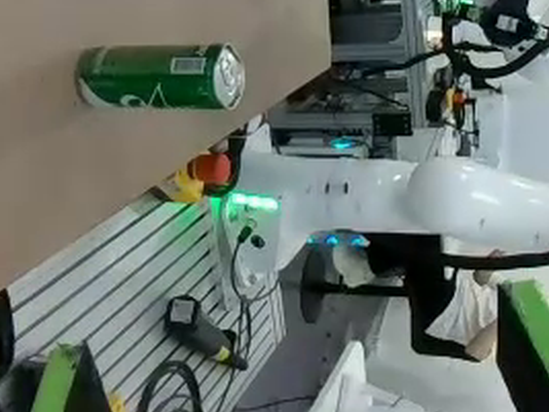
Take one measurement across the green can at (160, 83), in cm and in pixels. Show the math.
Real size ≈ 4.8 cm
Edge pixels: (160, 46), (160, 106)
Apparent size = 106 - 46 = 60 px
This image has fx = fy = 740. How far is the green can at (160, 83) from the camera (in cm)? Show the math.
Distance from the camera = focal length * real size / apparent size = 740 * 4.8 / 60 = 59.2 cm
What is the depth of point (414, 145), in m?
3.178
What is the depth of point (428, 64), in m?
3.095
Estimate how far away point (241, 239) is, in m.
1.198
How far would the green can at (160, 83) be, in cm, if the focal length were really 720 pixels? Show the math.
Distance from the camera = focal length * real size / apparent size = 720 * 4.8 / 60 = 57.6 cm
